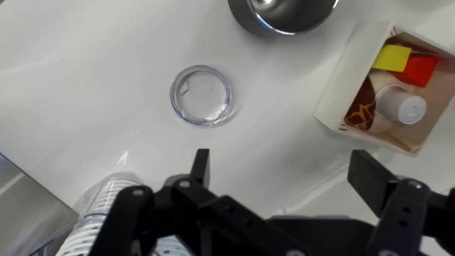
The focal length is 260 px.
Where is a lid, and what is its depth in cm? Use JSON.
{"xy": [201, 91], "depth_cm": 33.3}
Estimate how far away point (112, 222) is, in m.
0.091
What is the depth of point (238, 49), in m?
0.319
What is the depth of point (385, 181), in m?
0.124
